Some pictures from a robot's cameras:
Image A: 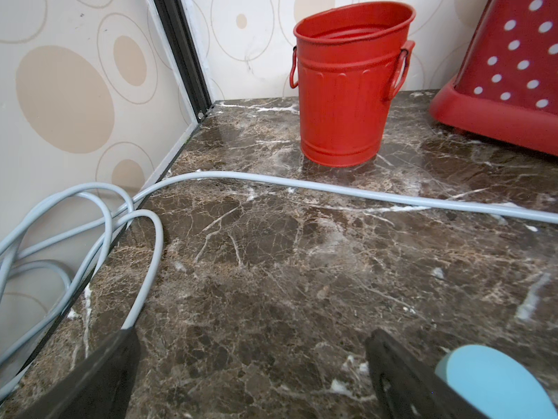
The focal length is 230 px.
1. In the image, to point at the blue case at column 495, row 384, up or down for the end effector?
down
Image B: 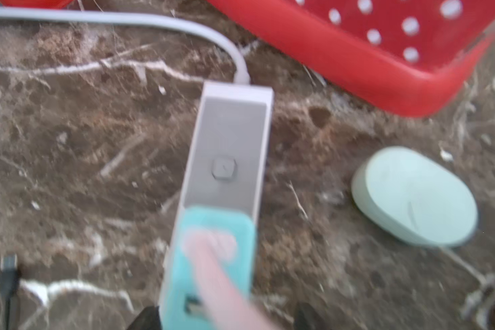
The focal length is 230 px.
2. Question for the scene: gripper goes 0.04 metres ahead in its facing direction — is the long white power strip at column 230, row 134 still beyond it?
Yes
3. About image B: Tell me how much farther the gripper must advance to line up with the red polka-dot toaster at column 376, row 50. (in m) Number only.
0.085
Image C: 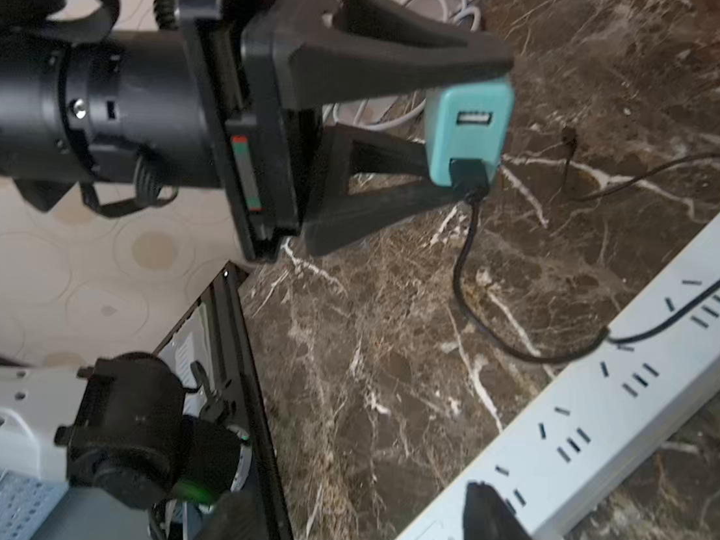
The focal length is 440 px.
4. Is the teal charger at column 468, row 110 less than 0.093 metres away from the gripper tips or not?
No
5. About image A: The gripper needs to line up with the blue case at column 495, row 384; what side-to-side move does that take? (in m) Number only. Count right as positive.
+0.119
